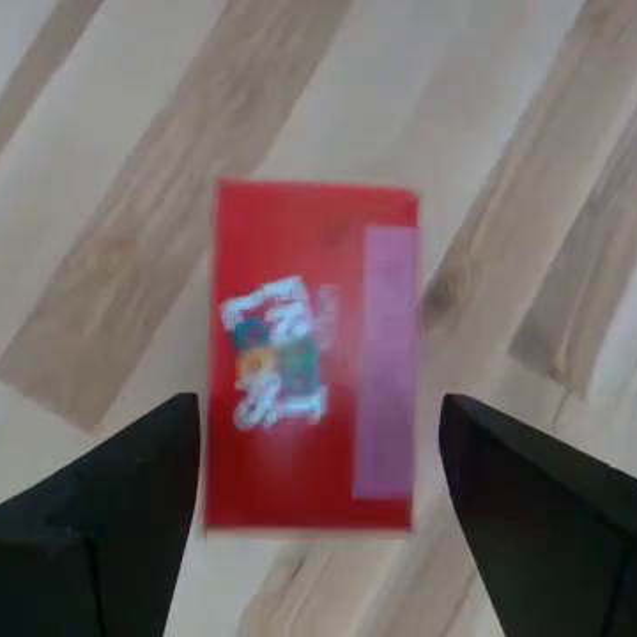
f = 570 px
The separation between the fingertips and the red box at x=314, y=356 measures 13 mm.
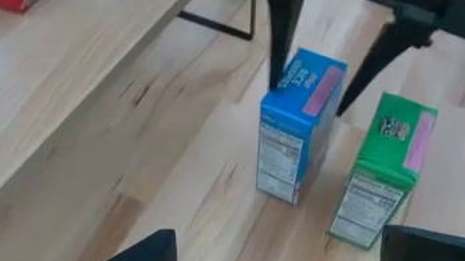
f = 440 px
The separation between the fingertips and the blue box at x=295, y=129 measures 210 mm.
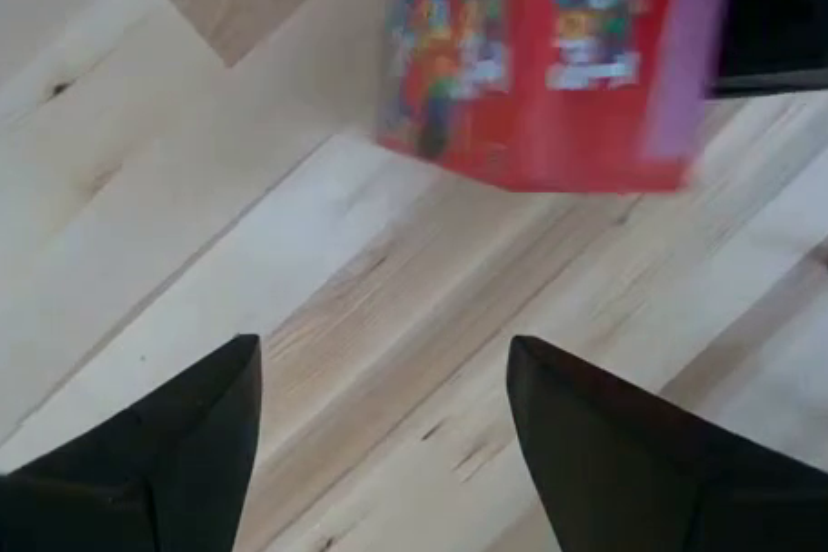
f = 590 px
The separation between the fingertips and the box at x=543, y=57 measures 79 mm.
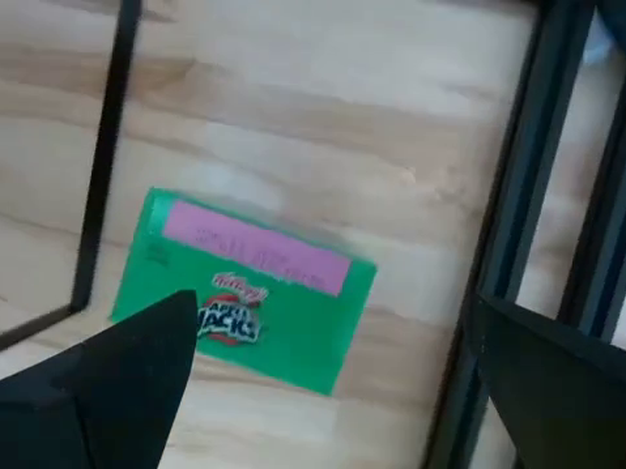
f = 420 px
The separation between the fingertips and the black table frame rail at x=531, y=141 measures 171 mm.
